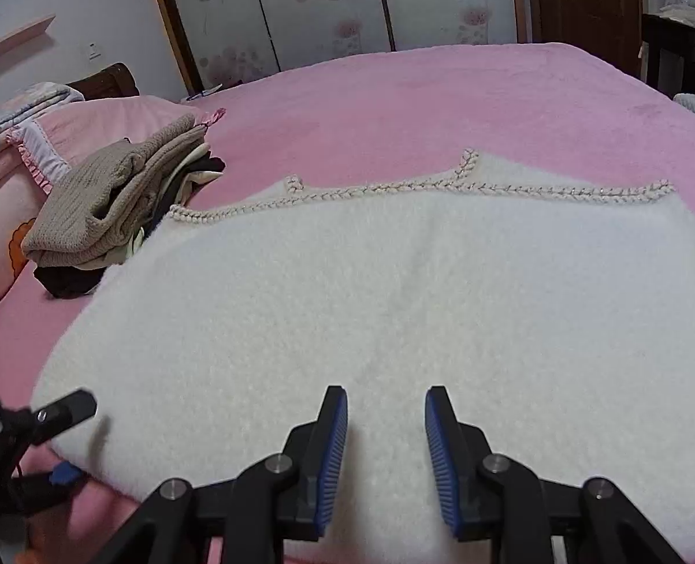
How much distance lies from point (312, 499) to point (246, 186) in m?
0.440

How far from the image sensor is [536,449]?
0.116 meters

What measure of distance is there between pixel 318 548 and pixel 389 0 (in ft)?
7.092

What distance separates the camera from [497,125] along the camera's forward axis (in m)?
0.408

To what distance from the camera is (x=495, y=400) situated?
0.138 m

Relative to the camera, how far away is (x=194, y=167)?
48.9cm

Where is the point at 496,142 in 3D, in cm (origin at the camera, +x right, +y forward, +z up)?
(17.1, 37.0, 16.8)

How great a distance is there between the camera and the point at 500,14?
1381 millimetres

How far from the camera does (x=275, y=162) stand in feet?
1.603

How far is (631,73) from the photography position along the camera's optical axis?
1693 mm

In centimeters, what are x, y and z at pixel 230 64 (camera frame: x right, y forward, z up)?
(-80.5, 193.8, 144.1)

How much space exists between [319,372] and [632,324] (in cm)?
17.7

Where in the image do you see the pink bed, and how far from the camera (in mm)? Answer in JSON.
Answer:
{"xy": [442, 97], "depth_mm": 545}

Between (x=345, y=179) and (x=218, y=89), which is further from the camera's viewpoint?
(x=218, y=89)

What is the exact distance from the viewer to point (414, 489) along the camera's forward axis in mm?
114

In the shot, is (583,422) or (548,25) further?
(548,25)

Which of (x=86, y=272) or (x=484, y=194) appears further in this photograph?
(x=86, y=272)

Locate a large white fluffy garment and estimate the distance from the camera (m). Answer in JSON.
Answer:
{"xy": [413, 310], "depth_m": 0.186}

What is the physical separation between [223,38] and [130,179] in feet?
6.889
